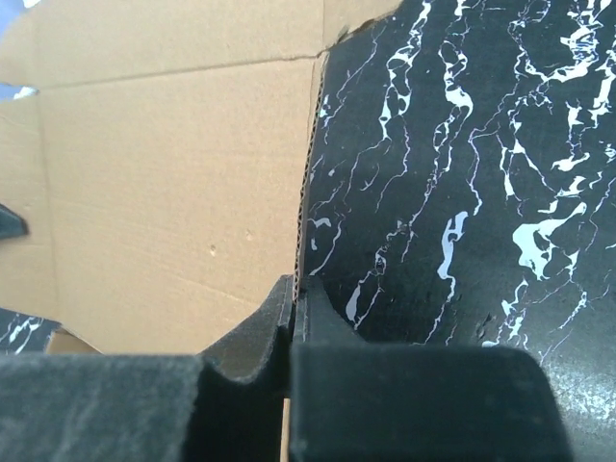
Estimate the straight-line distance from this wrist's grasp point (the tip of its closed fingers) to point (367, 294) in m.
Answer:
0.170

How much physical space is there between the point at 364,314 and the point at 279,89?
183mm

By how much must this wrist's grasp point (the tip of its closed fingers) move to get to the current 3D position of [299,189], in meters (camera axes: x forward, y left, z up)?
(0.026, 0.000, 0.037)

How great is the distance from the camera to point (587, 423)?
22.0cm

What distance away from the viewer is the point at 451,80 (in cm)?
35.0

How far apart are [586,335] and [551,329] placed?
18mm

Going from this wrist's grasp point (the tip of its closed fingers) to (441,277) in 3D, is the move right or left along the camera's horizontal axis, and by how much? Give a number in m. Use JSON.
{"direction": "right", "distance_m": 0.097}

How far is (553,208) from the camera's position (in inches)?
10.69

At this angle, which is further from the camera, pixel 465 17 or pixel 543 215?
pixel 465 17

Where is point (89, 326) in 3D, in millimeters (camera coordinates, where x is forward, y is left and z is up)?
(301, 157, -69)

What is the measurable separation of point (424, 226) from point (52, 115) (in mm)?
280

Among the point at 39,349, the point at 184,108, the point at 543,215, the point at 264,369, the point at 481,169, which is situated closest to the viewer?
the point at 264,369

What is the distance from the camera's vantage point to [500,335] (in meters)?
0.257

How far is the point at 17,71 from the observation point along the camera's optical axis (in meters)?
0.319

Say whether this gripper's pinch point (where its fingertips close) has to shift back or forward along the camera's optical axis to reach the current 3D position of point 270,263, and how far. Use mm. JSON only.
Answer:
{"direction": "forward", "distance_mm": 39}

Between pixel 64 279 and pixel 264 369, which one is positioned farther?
pixel 64 279

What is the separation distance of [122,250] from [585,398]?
286 mm

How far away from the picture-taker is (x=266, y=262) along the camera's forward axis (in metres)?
0.190

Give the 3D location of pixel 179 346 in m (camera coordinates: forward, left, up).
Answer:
(0.235, 0.072, -0.065)

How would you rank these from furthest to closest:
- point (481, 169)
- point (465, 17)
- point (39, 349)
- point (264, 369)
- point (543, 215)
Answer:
point (39, 349) → point (465, 17) → point (481, 169) → point (543, 215) → point (264, 369)

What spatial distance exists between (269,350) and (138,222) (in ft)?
0.655

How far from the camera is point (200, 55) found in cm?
20.9

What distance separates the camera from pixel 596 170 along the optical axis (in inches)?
10.57

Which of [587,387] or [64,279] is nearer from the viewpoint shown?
[587,387]

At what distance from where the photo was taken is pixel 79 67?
275mm

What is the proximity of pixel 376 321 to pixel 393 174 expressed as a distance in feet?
0.397

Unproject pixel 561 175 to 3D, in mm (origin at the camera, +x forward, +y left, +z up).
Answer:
(277, -173, 38)
